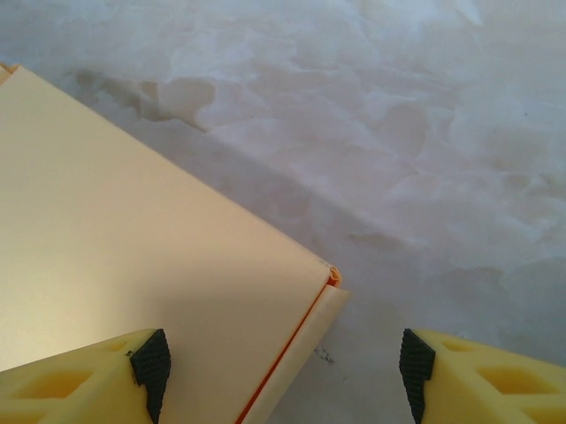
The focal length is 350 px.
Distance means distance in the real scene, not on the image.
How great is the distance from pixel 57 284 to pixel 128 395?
4.9 cm

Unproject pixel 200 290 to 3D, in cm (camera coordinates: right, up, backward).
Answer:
(-2.4, -2.2, -10.1)

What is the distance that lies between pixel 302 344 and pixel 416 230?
0.220 ft

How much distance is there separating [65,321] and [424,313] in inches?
4.66

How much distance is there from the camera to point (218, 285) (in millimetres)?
101

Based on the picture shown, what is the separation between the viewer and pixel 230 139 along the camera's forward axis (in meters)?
0.16

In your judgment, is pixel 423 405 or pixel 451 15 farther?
pixel 451 15

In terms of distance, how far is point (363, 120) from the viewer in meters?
0.15

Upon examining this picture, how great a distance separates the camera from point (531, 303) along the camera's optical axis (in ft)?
0.41

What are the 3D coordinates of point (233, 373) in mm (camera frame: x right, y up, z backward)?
(-14, -44, -96)

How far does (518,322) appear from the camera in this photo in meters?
0.12

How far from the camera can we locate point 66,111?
0.12 meters

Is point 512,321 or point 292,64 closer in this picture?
point 512,321

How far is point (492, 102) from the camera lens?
14.8 cm

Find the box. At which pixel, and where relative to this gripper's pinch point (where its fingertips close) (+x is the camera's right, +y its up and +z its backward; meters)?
(133, 230), offset (-0.046, 0.031, -0.012)

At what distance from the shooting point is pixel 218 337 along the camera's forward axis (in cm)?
9.8

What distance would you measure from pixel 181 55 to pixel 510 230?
0.17 meters

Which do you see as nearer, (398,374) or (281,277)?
(281,277)
